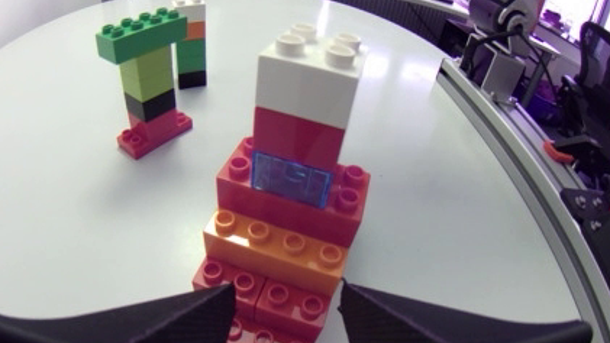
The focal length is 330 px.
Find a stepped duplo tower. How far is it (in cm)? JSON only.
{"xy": [289, 185], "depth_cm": 12.7}
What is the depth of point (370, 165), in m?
0.273
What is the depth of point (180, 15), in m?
0.209
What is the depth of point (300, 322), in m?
0.139
